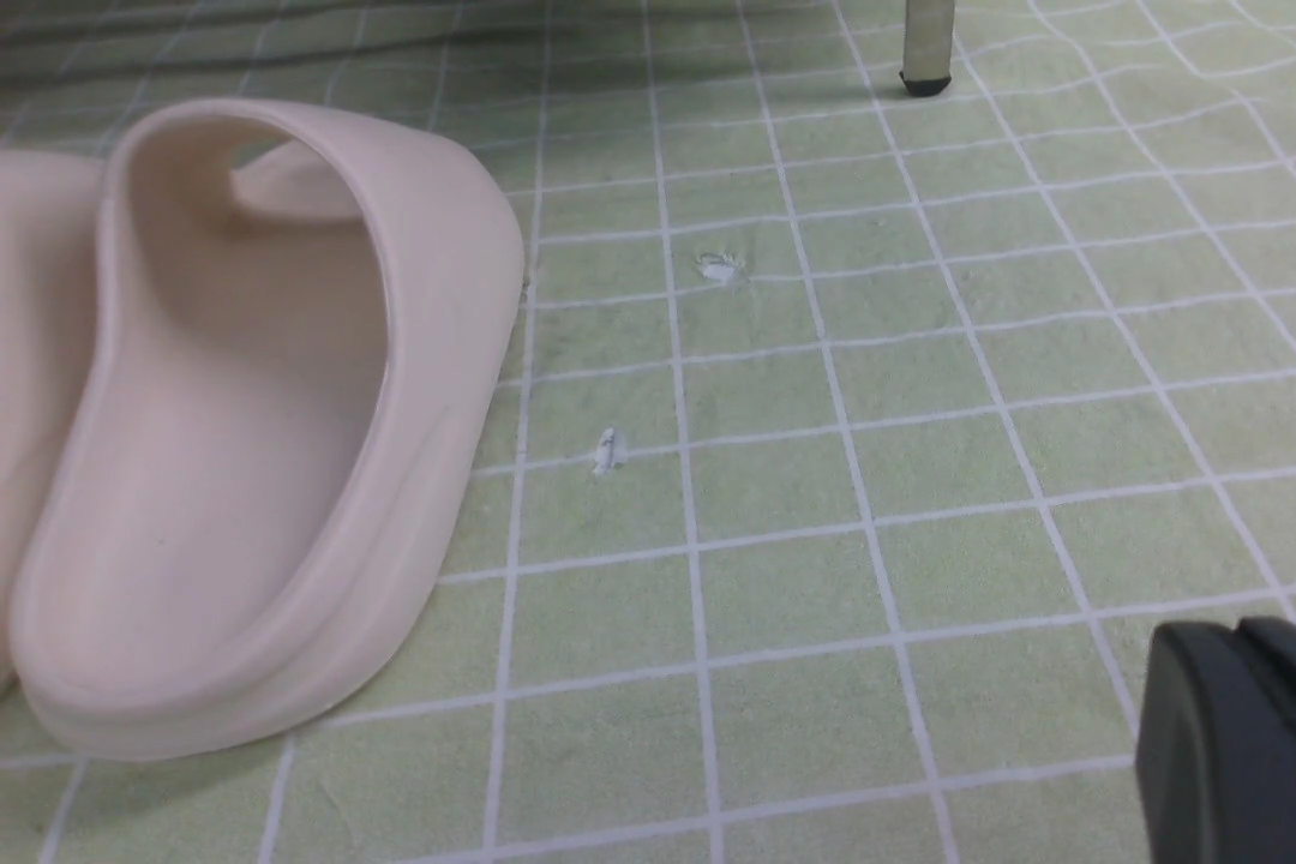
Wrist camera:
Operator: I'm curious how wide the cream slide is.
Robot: About 100 millimeters.
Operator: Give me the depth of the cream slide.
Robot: That's 313 millimeters.
